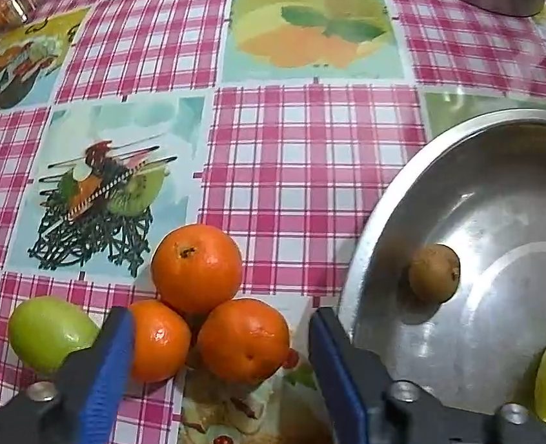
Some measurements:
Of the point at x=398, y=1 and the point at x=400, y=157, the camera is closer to the point at x=400, y=157.
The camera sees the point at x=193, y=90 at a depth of 9.3 in.
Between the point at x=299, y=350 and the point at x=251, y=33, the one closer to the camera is the point at x=299, y=350.
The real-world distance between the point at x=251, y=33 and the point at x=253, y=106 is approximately 2.5 in.
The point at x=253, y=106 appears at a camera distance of 8.9 in.
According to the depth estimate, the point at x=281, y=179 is 8.1 in from the camera.
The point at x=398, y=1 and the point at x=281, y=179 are 6.9 in apart.
